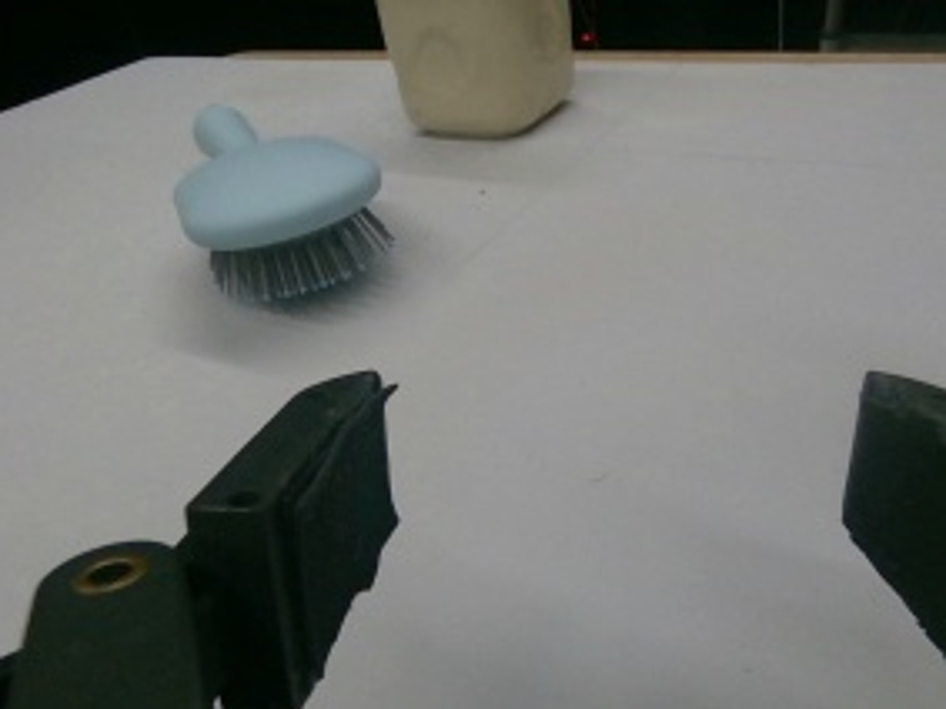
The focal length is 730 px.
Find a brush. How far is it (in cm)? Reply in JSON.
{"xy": [269, 202], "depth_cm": 23.0}
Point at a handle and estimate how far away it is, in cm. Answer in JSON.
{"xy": [225, 132], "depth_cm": 30.8}
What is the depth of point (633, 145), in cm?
35.6
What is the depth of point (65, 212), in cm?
37.4
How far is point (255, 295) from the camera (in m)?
0.261
